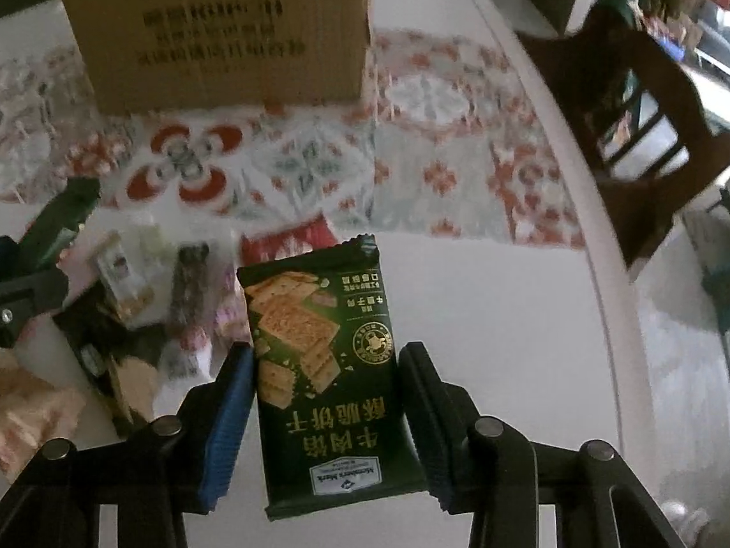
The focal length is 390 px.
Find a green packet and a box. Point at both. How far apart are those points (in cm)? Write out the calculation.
Green packet: at (330, 407), depth ≈ 10.2 cm
Box: at (231, 6), depth ≈ 22.2 cm
Difference across the image ≈ 21.4 cm
Depth difference = 22.2 − 10.2 = 12.0 cm
Straight-line distance = √(difference across the image² + depth difference²) = √(21.4² + 12.0²) = 24.5 cm
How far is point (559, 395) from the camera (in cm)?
17.5
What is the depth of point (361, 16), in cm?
23.1
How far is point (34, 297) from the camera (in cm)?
11.9
